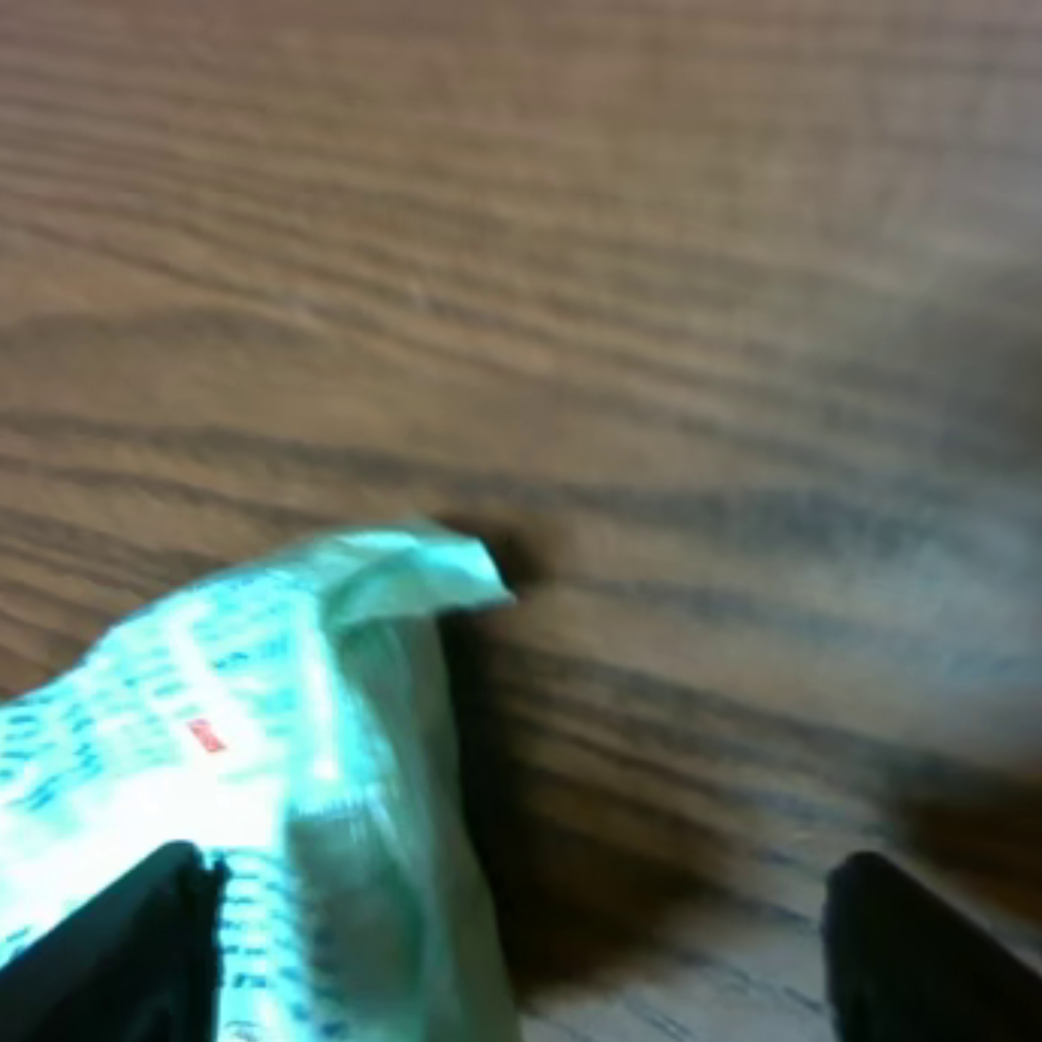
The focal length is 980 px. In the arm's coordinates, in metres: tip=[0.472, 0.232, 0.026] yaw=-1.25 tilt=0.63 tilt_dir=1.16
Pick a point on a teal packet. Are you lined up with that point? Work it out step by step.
Teal packet: at (285, 792)
Going straight down, the gripper lands at: (657, 819)
Error right in the picture ~ -0.025 m
Error up in the picture ~ 0.008 m
Picture right, in the arm's axes = (cos(yaw), sin(yaw)) = (cos(-1.25), sin(-1.25)) = (0.315, -0.949)
Picture up, in the arm's axes = (-sin(yaw), cos(yaw)) = (0.949, 0.315)
Move = error right * picture right + error up * picture up = -0.025 * (0.315, -0.949) + 0.008 * (0.949, 0.315) = (0.000, 0.026) m
Goal = tip + move = (0.472, 0.232) + (0.000, 0.026) = (0.472, 0.258) m
Distance to move = sqrt(0.000**2 + 0.026**2) = 0.026 m
Lined up (within 0.02 m)? 0.026 >= 0.02, so no
